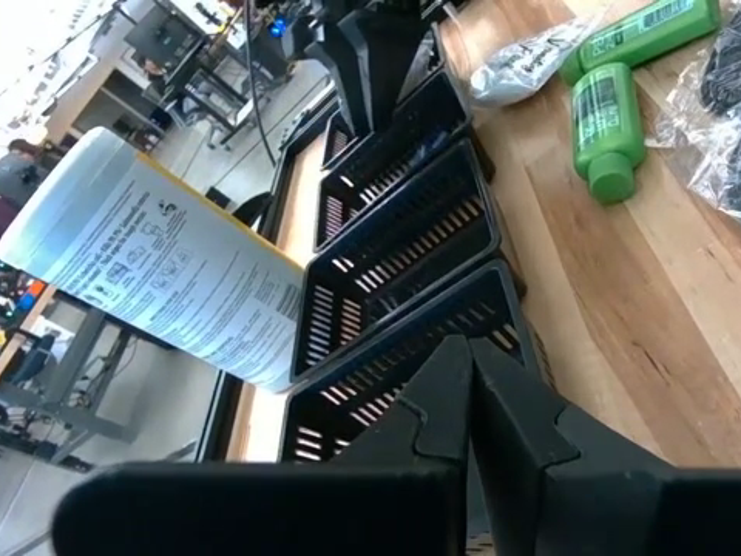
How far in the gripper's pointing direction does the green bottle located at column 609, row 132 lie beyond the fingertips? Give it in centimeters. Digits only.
18.9

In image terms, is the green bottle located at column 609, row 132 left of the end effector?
No.

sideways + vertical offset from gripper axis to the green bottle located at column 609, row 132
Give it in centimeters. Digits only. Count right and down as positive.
9.1, -3.9

